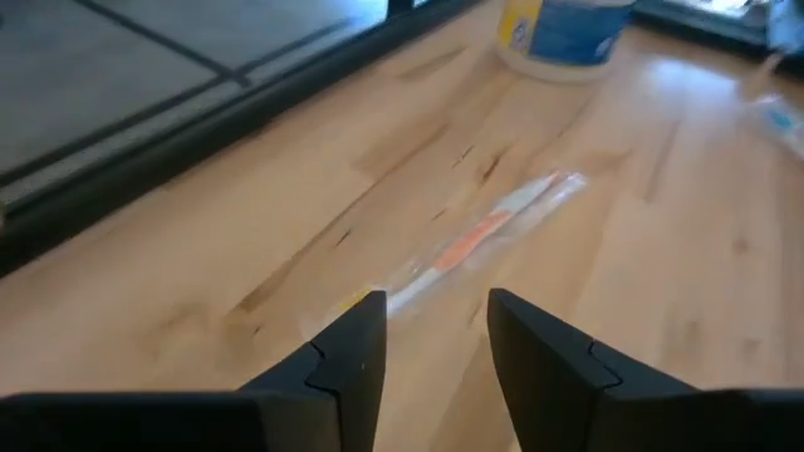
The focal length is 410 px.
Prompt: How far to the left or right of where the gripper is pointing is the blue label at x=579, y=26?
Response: 12.9 cm right.

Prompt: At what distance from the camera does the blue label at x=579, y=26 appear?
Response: 32.2 cm.

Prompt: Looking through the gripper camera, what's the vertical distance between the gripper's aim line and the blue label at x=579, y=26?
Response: 9.8 cm up.

